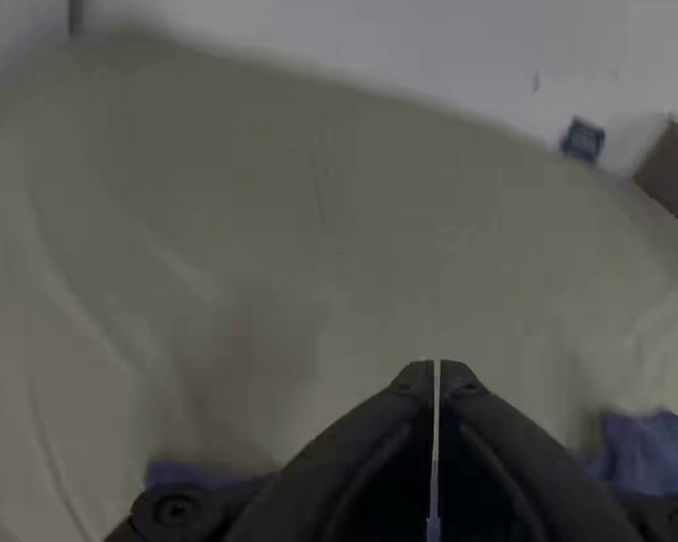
Which one is less deep in the scene, the surface at (480, 354) or the surface at (399, 236)? -> Looking at the surface at (480, 354) and the surface at (399, 236), the camera sits closer to the surface at (480, 354).
the depth at the surface at (600, 71)? Give it in centimeters. -> The camera's distance to the surface at (600, 71) comes out to 87.2cm.
Estimate the distance from the camera to the surface at (507, 106). Give it in centimeters. -> Seen from the camera, the surface at (507, 106) lies at a depth of 102.5cm.
How far off is the surface at (173, 211) from whoever took this picture? Give it in centimeters. -> The z-distance from the camera to the surface at (173, 211) is 40.9cm.
how far away is the surface at (510, 359) from the surface at (600, 71)
Give it in centimeters. -> From the surface at (600, 71) to the surface at (510, 359) it is 110.5cm.
Calculate the distance from the surface at (399, 236) to the surface at (664, 195). Give it in centimeters. -> A string stretched from the surface at (399, 236) to the surface at (664, 195) would measure 112.3cm.
What's the range from the camera to the surface at (510, 359)? Give it in centimeters. -> The estimated depth of the surface at (510, 359) from the camera is 39.8cm.
